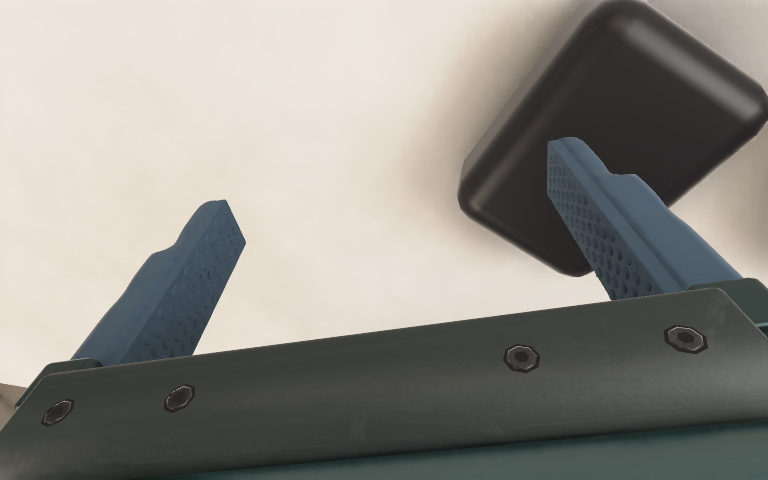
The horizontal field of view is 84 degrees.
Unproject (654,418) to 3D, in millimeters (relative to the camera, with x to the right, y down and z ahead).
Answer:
(30, 20, 48)

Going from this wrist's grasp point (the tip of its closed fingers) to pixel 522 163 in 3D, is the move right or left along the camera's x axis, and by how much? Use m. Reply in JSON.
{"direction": "right", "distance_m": 0.059}

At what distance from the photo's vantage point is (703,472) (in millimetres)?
42

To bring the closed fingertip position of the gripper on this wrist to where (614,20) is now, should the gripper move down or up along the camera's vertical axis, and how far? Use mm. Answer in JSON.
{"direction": "up", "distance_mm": 62}

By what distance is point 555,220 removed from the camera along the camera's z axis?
0.195m

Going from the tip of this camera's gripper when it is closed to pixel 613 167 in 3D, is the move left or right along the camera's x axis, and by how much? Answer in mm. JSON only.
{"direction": "right", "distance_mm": 94}

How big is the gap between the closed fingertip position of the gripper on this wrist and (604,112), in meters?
0.092

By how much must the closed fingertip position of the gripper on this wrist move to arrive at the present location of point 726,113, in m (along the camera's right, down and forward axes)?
(0.125, -0.031, 0.005)

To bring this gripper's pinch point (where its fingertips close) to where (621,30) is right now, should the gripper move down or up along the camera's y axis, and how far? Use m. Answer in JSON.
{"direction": "up", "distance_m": 0.058}

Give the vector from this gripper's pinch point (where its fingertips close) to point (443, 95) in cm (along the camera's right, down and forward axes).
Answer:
(3.1, -6.0, 7.5)

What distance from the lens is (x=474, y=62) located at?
0.703ft

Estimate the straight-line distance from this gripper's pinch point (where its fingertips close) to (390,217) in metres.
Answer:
0.124

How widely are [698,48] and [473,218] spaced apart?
10.5 centimetres

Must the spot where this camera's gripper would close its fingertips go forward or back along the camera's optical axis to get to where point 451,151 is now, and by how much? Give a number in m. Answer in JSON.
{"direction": "forward", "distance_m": 0.090}

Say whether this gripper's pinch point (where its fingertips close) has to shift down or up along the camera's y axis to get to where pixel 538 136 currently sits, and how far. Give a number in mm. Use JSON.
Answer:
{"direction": "up", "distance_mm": 27}

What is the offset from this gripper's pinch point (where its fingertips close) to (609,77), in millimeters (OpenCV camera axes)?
(83, -44, 7)

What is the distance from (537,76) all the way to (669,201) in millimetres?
76

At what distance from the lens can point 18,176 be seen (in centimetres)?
33.0

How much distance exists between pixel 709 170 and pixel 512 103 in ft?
0.271

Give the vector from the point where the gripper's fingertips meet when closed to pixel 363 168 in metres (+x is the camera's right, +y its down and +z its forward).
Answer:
(-0.013, -0.028, 0.109)
